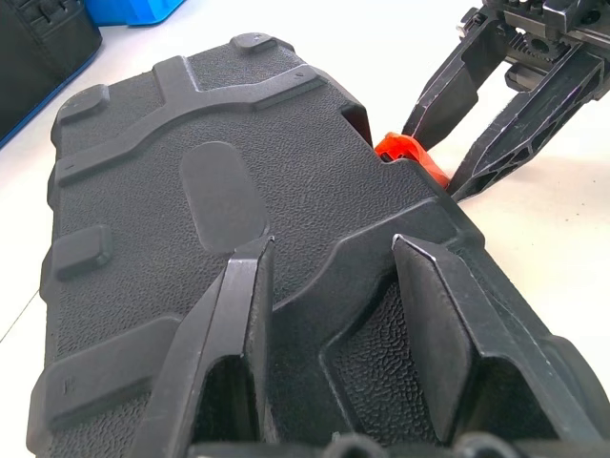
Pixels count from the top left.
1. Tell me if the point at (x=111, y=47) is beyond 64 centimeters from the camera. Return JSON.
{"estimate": false}
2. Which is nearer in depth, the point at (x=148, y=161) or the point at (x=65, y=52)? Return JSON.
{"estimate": "point at (x=148, y=161)"}
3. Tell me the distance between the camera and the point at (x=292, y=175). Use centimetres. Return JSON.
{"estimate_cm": 14.1}
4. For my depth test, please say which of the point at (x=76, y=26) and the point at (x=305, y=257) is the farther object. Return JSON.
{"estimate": "point at (x=76, y=26)"}
